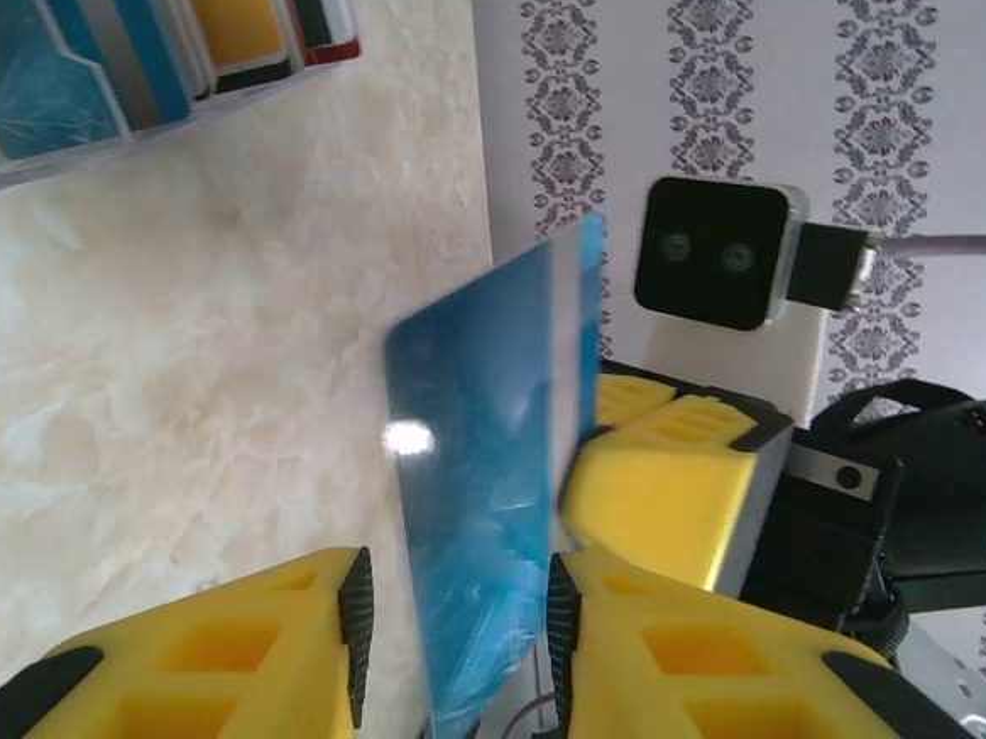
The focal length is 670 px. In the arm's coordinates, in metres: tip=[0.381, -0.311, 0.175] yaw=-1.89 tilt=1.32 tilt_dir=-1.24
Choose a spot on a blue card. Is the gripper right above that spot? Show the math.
Blue card: at (493, 452)
Where the gripper would land: (427, 579)
Offset right in the picture ≈ 0.007 m
Offset up in the picture ≈ 0.018 m
Picture right, in the arm's axes = (cos(yaw), sin(yaw)) = (cos(-1.89), sin(-1.89)) = (-0.314, -0.949)
Picture up, in the arm's axes = (-sin(yaw), cos(yaw)) = (0.949, -0.314)
Move = offset right · picture right + offset up · picture up = 0.007 · (-0.314, -0.949) + 0.018 · (0.949, -0.314) = (0.015, -0.012) m
Target = tip + move = (0.381, -0.311) + (0.015, -0.012) = (0.396, -0.323) m
Distance to move = √(0.015² + (-0.012)²) = 0.019 m
Lined up (within 0.02 m)? 0.019 < 0.02, so yes
